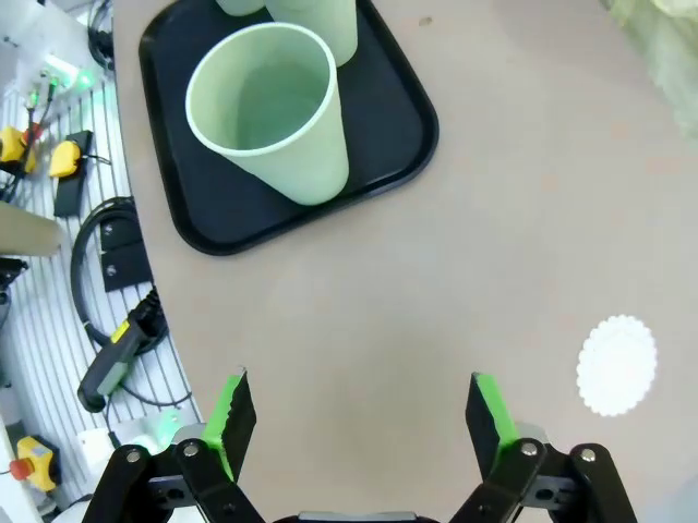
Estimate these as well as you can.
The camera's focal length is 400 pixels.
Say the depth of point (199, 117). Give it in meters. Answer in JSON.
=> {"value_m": 0.205}
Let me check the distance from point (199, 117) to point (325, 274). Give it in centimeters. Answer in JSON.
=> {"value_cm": 18.0}
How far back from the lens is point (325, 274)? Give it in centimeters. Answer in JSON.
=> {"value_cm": 34.7}
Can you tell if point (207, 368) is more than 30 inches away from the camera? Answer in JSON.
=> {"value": false}
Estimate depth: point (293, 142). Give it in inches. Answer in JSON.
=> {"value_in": 7.5}
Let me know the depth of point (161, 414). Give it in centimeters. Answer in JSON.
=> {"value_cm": 51.1}
